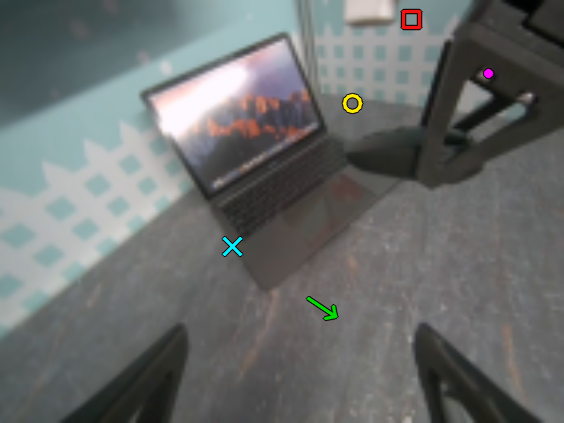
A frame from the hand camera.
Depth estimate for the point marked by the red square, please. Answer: 47.1 centimetres or so.
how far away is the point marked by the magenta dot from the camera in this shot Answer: 10.5 centimetres.
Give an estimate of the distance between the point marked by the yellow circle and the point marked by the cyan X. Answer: Estimated: 47.6 centimetres.
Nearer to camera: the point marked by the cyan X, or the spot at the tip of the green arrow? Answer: The spot at the tip of the green arrow.
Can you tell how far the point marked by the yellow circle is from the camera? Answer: It's 61.2 centimetres away.
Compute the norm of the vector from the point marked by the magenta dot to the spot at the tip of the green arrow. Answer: About 24.9 centimetres apart.
